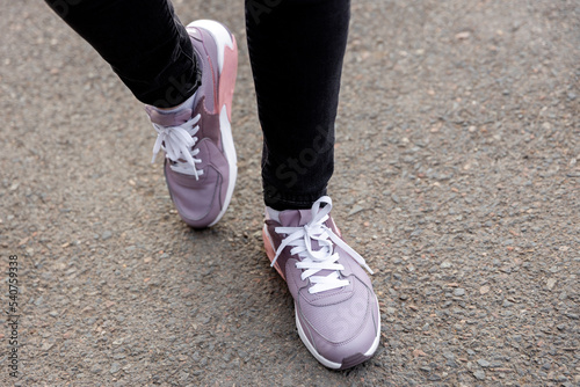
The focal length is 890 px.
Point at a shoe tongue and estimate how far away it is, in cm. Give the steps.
Pixel: (168, 116)
Opposite edges: (147, 114), (190, 117)
Span in the image = sqrt((190 - 147)^2 + (117 - 114)^2) = 43 px
Actual span: about 5.0 cm
Distance from the camera = focal length * actual span / span in the image = 890 * 5.0 / 43 = 103.5 cm
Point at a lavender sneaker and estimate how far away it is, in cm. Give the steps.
Pixel: (203, 131)
Opposite edges: (194, 226), (212, 22)
Span in the image = sqrt((212 - 194)^2 + (226 - 22)^2) = 205 px
Actual span: about 25.2 cm
Distance from the camera = focal length * actual span / span in the image = 890 * 25.2 / 205 = 109.4 cm
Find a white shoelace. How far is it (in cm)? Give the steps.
Pixel: (318, 255)
Opposite edges: (312, 205), (334, 287)
Span in the image = sqrt((334 - 312)^2 + (287 - 205)^2) = 85 px
Actual span: about 9.6 cm
Distance from the camera = focal length * actual span / span in the image = 890 * 9.6 / 85 = 100.5 cm
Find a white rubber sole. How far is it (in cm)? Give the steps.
Pixel: (224, 115)
Opposite edges: (217, 22), (219, 219)
Span in the image = sqrt((219 - 217)^2 + (219 - 22)^2) = 197 px
Actual span: about 24.8 cm
Distance from the camera = focal length * actual span / span in the image = 890 * 24.8 / 197 = 112.0 cm
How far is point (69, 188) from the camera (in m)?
1.22
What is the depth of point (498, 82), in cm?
127.5
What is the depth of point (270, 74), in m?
0.89
